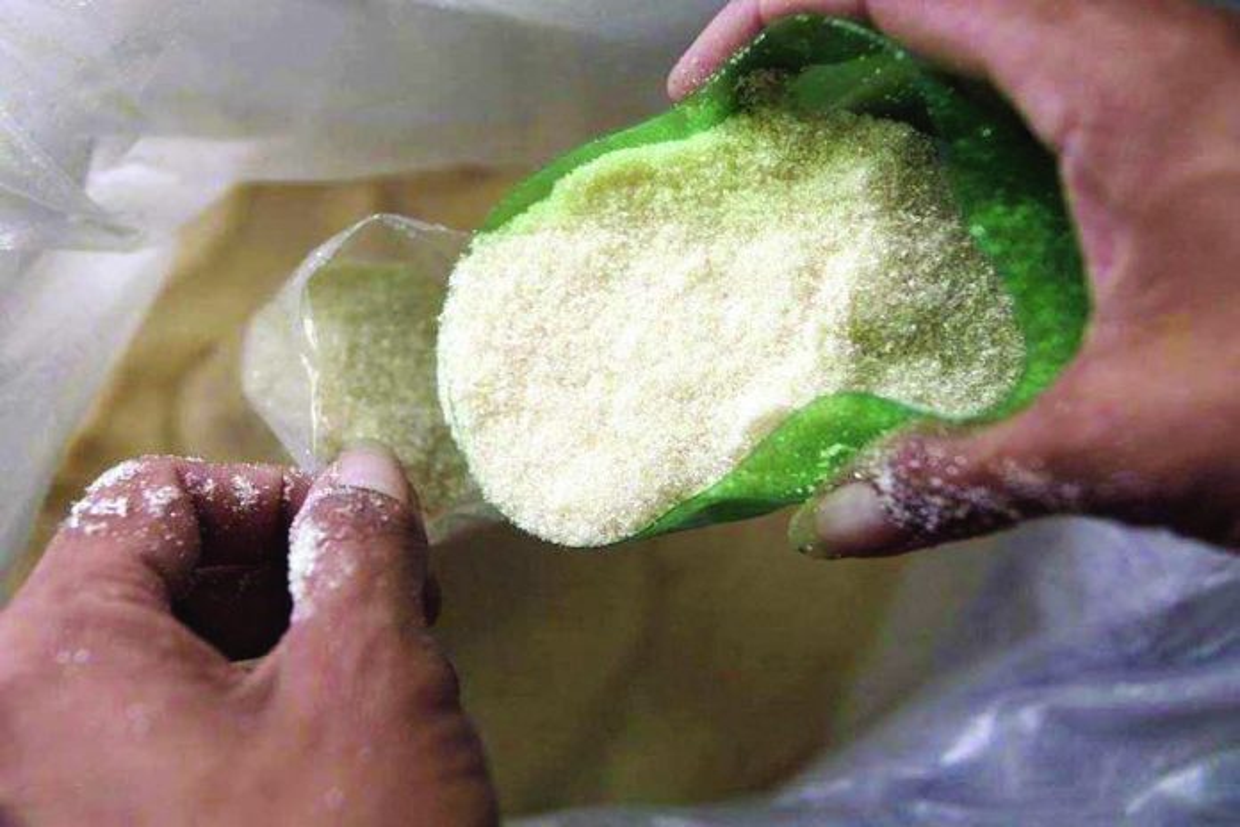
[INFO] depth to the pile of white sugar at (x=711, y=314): 0.38 metres
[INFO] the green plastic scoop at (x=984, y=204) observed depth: 0.37 metres
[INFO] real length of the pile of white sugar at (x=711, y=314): 0.11 metres
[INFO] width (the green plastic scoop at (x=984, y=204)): 0.09 metres
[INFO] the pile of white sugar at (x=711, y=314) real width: 0.07 metres
